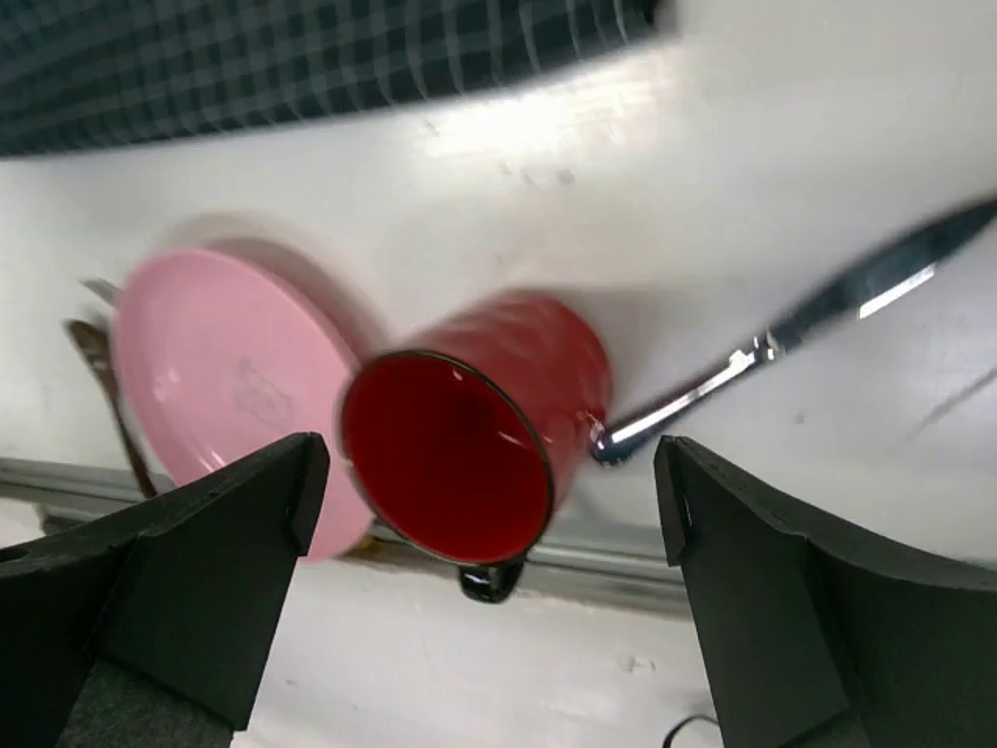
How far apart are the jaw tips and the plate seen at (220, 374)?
29.1 centimeters

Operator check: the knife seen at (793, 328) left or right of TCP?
right

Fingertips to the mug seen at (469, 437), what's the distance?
13.7 centimeters

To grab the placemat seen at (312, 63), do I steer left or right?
left

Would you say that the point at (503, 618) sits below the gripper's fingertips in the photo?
yes

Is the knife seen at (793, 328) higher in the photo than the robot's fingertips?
yes

